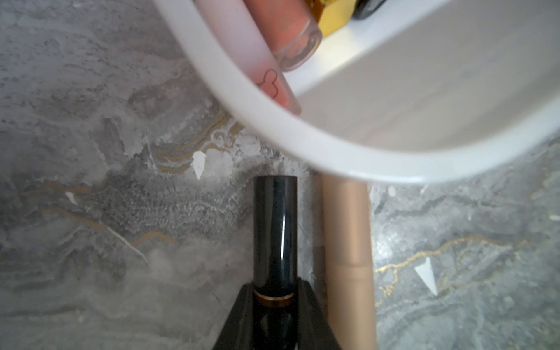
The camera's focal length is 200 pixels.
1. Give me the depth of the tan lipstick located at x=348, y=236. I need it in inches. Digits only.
3.2
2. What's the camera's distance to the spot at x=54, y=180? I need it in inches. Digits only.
3.6
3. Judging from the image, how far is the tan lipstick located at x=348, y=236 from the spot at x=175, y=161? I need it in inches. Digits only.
3.4
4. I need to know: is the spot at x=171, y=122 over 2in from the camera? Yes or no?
yes
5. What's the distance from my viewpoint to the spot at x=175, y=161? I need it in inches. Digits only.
3.8
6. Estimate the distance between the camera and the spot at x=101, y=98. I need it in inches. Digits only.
3.7
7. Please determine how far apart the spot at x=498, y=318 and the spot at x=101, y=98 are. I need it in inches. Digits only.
9.0
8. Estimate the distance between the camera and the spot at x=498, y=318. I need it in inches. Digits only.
4.1
